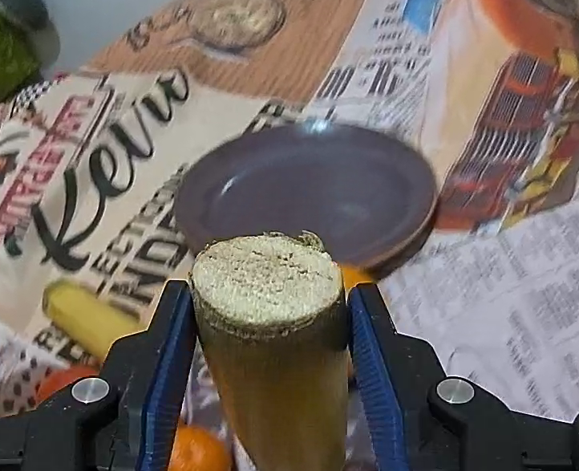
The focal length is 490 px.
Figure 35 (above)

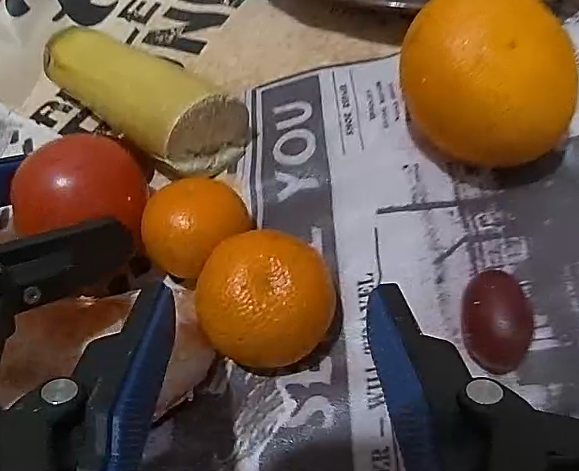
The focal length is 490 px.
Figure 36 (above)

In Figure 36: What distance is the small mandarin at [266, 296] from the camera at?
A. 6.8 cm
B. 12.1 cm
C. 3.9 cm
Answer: B.
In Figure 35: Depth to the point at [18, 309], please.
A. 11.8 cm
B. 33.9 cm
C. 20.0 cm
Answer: B.
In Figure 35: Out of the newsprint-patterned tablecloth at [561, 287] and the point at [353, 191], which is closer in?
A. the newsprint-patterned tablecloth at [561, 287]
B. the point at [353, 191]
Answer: A.
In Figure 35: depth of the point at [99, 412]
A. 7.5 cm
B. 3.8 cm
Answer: A.
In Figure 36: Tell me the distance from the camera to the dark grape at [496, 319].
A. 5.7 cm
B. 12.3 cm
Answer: B.
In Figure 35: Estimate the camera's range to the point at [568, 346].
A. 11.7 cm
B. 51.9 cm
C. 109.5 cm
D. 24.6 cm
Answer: D.
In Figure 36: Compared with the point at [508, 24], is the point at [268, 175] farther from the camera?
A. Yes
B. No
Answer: A.
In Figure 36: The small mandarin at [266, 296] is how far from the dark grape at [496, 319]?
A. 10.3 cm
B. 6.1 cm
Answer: B.
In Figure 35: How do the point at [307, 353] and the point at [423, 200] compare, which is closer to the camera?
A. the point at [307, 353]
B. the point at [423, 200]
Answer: A.
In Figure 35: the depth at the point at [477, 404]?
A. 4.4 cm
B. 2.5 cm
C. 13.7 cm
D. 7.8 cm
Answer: D.
